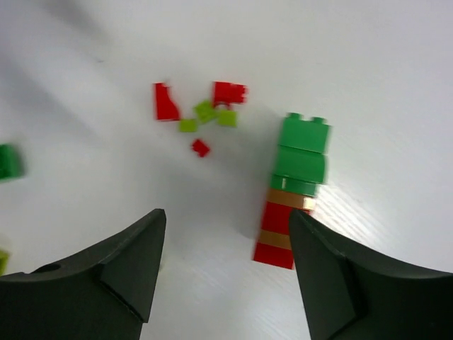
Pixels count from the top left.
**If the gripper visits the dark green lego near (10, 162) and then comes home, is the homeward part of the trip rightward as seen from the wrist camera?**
yes

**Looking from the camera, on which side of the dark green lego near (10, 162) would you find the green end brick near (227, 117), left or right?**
right

